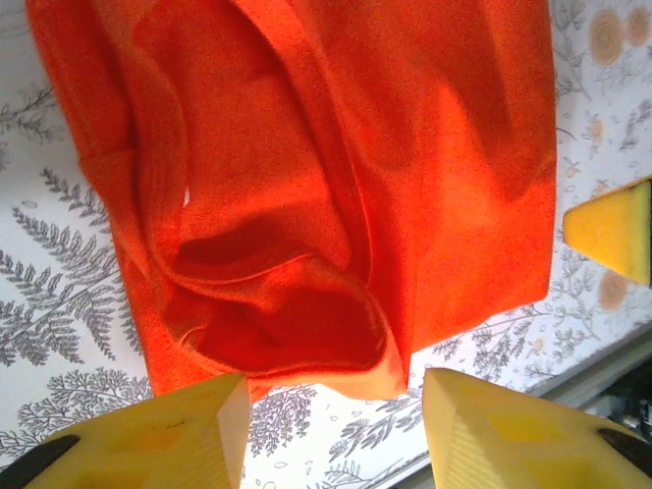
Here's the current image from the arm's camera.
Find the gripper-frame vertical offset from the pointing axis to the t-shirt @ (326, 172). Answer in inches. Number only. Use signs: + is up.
0.9
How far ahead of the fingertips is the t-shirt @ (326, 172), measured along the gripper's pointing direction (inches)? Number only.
4.2
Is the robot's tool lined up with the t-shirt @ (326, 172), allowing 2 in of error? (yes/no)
yes
